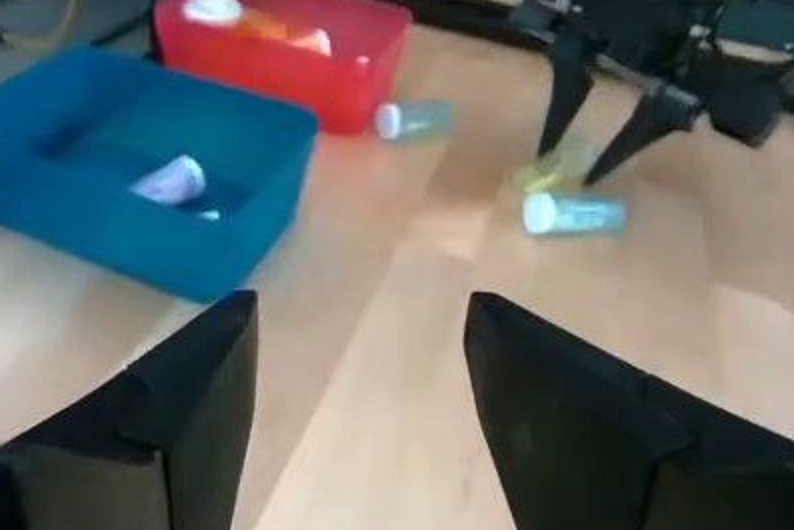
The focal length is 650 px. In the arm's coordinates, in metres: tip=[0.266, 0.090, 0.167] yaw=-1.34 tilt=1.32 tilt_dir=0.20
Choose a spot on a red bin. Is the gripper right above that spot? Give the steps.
Red bin: at (335, 85)
Spot straight below the gripper: below the image
Error right in the image ≈ 0.025 m
Error up in the image ≈ 0.371 m
Image right, in the arm's axes = (cos(yaw), sin(yaw)) = (cos(-1.34), sin(-1.34)) = (0.229, -0.973)
Image up, in the arm's axes = (-sin(yaw), cos(yaw)) = (0.973, 0.229)
Move = error right × image right + error up × image up = 0.025 × (0.229, -0.973) + 0.371 × (0.973, 0.229) = (0.367, 0.061) m
New position = tip + move = (0.266, 0.090) + (0.367, 0.061) = (0.633, 0.151) m
Length of the move = √(0.367² + 0.061²) = 0.372 m
Lined up (within 0.02 m)? 0.372 ≥ 0.02, so no
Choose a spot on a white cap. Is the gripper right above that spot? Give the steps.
White cap: at (211, 9)
Spot straight below the gripper: below the image
Error right in the image ≈ -0.075 m
Error up in the image ≈ 0.431 m
Image right, in the arm's axes = (cos(yaw), sin(yaw)) = (cos(-1.34), sin(-1.34)) = (0.229, -0.973)
Image up, in the arm's axes = (-sin(yaw), cos(yaw)) = (0.973, 0.229)
Move = error right × image right + error up × image up = -0.075 × (0.229, -0.973) + 0.431 × (0.973, 0.229) = (0.402, 0.172) m
New position = tip + move = (0.266, 0.090) + (0.402, 0.172) = (0.668, 0.262) m
Length of the move = √(0.402² + 0.172²) = 0.437 m
Lined up (within 0.02 m)? 0.437 ≥ 0.02, so no
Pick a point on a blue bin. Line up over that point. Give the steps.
Blue bin: at (91, 119)
Spot straight below the gripper: below the image
Error right in the image ≈ -0.147 m
Error up in the image ≈ 0.340 m
Image right, in the arm's axes = (cos(yaw), sin(yaw)) = (cos(-1.34), sin(-1.34)) = (0.229, -0.973)
Image up, in the arm's axes = (-sin(yaw), cos(yaw)) = (0.973, 0.229)
Move = error right × image right + error up × image up = -0.147 × (0.229, -0.973) + 0.340 × (0.973, 0.229) = (0.297, 0.221) m
New position = tip + move = (0.266, 0.090) + (0.297, 0.221) = (0.563, 0.311) m
Length of the move = √(0.297² + 0.221²) = 0.370 m
Already lined up (within 0.02 m)? 0.370 ≥ 0.02, so no
